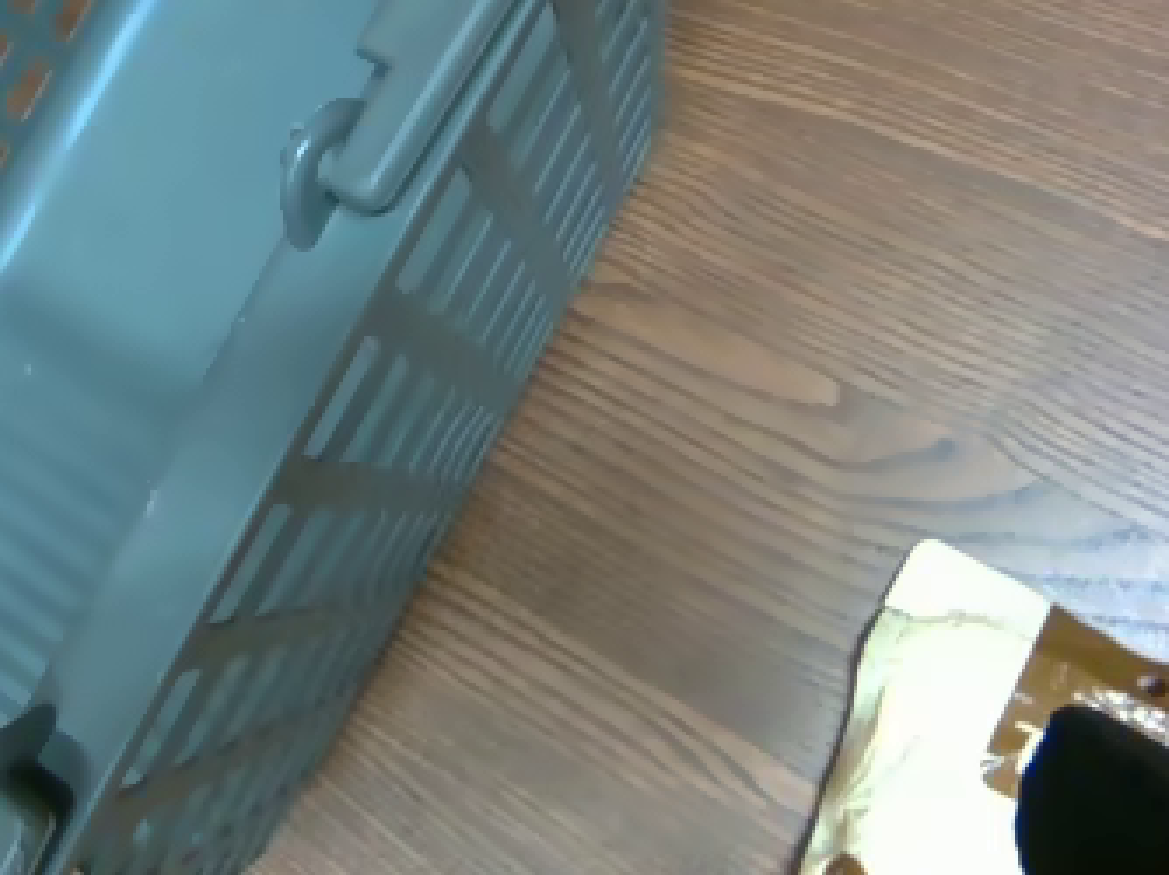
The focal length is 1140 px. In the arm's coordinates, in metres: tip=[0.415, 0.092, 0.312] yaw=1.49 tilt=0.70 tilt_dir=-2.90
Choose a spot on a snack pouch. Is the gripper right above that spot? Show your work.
Snack pouch: pixel (936, 750)
Going straight down, the gripper lands at: (663, 642)
Error right in the image ≈ 0.082 m
Error up in the image ≈ -0.031 m
Image right, in the arm's axes = (cos(yaw), sin(yaw)) = (cos(1.49), sin(1.49)) = (0.081, 0.997)
Image up, in the arm's axes = (-sin(yaw), cos(yaw)) = (-0.997, 0.081)
Move = error right · image right + error up · image up = 0.082 · (0.081, 0.997) + (-0.031) · (-0.997, 0.081) = (0.038, 0.079) m
Goal = tip + move = (0.415, 0.092) + (0.038, 0.079) = (0.453, 0.171) m
Length of the move = √(0.038² + 0.079²) = 0.088 m
Lined up (within 0.02 m)? 0.088 ≥ 0.02, so no
